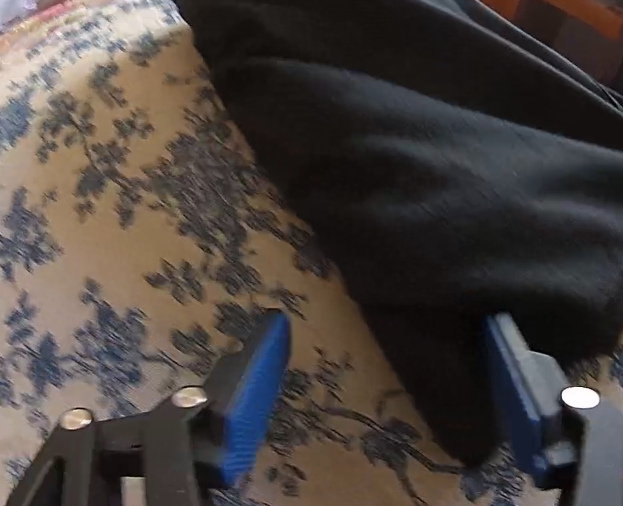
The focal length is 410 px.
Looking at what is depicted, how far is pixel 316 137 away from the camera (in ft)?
0.53

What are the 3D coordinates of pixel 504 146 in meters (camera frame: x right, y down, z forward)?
(0.082, -0.045, 0.156)

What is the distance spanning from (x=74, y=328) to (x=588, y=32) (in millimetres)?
1547

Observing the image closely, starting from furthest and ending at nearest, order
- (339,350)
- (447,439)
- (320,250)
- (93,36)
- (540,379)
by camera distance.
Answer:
(93,36)
(320,250)
(339,350)
(447,439)
(540,379)

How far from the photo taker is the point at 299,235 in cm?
16.9

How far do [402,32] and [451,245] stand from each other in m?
0.12

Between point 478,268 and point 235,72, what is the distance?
0.491 feet

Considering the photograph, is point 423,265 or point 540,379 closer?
point 540,379

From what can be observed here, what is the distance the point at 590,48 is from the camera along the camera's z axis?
104.9cm

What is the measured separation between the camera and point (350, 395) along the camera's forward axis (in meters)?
0.13

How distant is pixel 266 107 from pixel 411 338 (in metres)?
0.12

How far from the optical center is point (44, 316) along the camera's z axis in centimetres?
14.2

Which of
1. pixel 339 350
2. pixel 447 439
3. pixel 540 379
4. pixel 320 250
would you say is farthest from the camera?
pixel 320 250

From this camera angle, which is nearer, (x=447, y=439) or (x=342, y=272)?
(x=447, y=439)

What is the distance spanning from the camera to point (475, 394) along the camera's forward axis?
0.12 m

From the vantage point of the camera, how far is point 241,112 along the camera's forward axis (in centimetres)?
19.2

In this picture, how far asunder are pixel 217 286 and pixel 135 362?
0.144 ft

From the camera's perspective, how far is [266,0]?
7.35 inches

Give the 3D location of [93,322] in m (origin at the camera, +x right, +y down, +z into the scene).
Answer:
(-0.087, 0.028, 0.144)

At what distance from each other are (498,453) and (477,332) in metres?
0.05

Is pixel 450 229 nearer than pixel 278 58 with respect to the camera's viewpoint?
Yes

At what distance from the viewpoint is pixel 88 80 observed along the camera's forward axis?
229mm

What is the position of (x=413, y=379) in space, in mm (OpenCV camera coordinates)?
(33, 43, 130)
